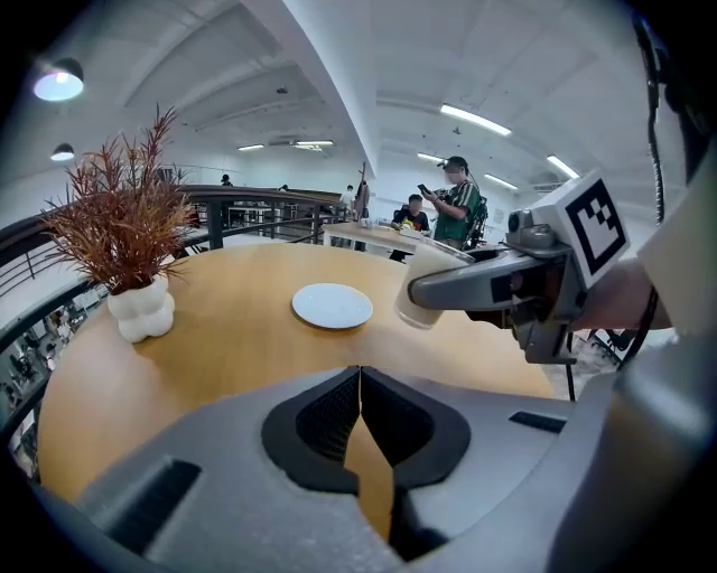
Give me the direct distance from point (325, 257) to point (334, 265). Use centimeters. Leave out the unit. 7.5
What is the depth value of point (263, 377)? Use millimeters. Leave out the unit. 161
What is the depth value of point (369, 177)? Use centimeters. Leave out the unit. 471.7
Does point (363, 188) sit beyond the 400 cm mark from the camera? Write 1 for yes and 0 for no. 0
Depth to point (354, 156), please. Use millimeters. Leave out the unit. 4454
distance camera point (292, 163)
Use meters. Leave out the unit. 4.700
